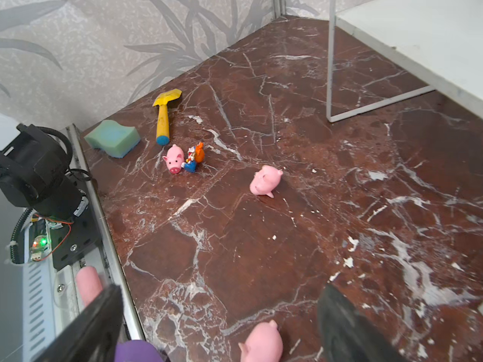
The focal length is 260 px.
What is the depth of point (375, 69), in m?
0.501
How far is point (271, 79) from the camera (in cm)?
57.7
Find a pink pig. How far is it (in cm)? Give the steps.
Location: (262, 348)
Endpoints: (240, 347), (282, 347)
Apparent span = 282 - 240 = 42 px
Actual span ≈ 3.8 cm
Distance = focal length * actual span / apparent span = 260 * 3.8 / 42 = 23.5 cm
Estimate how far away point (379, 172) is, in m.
0.343
